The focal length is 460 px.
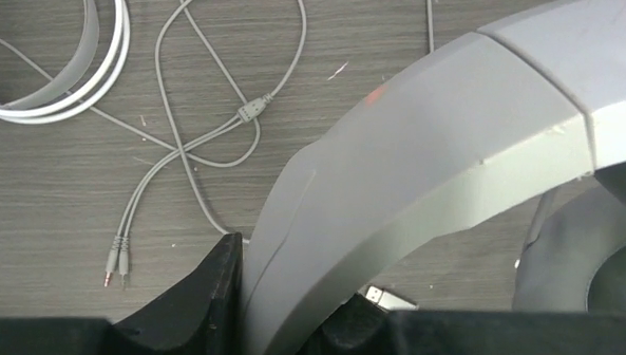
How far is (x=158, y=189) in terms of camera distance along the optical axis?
0.41m

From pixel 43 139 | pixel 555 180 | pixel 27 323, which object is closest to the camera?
pixel 27 323

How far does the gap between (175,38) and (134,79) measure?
0.179 ft

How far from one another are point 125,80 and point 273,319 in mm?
390

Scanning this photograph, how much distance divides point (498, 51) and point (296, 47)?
373mm

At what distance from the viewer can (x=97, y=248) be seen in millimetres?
404

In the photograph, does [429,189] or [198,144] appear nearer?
[429,189]

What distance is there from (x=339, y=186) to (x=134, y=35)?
1.328ft

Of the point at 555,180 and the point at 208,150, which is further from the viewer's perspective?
the point at 208,150

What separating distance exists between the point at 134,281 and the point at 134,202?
0.07 m

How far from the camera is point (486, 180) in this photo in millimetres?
66

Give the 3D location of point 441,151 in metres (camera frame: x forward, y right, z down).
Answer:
(0.069, 0.019, -0.004)

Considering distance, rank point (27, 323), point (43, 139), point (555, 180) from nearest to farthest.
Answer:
point (27, 323), point (555, 180), point (43, 139)

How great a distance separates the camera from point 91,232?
1.328 ft

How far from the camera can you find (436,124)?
2.84 inches

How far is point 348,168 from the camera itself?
0.08 metres

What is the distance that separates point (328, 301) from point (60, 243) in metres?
0.40

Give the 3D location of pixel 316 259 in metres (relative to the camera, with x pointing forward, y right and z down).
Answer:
(0.079, 0.000, 0.014)

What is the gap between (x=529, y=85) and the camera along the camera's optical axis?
0.223ft

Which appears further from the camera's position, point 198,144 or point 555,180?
point 198,144

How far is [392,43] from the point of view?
1.432 feet

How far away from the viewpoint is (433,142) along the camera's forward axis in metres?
0.07

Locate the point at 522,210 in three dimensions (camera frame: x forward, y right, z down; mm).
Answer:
(434, 190, 31)
